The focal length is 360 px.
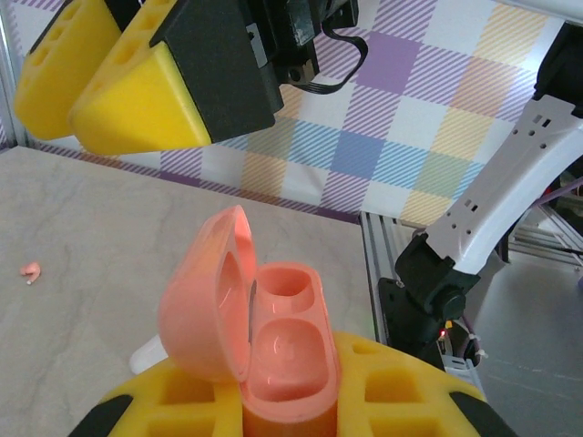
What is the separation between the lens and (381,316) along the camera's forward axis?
0.53 meters

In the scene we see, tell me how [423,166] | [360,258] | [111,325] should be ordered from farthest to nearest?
[423,166]
[360,258]
[111,325]

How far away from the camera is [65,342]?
0.39 metres

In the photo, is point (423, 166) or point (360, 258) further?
point (423, 166)

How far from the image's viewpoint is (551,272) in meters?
0.72

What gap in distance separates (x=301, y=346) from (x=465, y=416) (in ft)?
0.12

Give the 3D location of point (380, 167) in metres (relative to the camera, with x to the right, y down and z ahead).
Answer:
(0.189, -0.104, 0.721)

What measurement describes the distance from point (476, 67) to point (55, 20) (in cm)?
65.2

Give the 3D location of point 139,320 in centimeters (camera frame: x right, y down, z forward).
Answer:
(-18.0, 12.3, 43.7)

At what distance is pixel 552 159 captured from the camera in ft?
1.11

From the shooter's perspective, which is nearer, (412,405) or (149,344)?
(412,405)

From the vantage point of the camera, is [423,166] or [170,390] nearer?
[170,390]

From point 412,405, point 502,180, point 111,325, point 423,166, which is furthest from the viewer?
point 423,166

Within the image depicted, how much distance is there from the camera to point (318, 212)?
0.79m

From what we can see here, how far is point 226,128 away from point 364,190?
2.143ft

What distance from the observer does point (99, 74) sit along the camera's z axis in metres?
0.11

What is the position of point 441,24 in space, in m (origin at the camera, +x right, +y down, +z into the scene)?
(0.254, -0.320, 0.580)

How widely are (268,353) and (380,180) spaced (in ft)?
2.28

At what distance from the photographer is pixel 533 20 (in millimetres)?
566

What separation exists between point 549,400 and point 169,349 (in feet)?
1.92

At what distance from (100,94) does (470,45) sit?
0.66 m

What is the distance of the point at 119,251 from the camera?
52.5 cm

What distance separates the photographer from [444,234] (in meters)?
0.41
